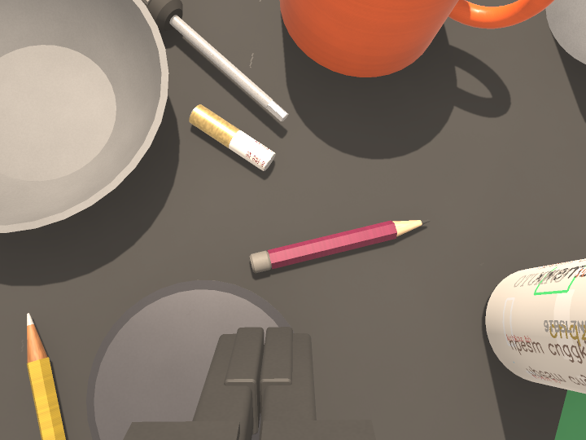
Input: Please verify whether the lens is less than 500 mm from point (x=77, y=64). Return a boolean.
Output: true
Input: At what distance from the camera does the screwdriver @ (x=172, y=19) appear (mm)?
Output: 236 mm
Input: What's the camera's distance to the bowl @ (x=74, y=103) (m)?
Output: 0.232 m
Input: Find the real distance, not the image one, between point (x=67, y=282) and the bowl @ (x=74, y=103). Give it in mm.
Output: 85 mm
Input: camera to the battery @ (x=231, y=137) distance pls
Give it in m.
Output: 0.229 m
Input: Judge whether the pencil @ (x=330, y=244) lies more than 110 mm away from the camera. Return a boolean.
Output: true
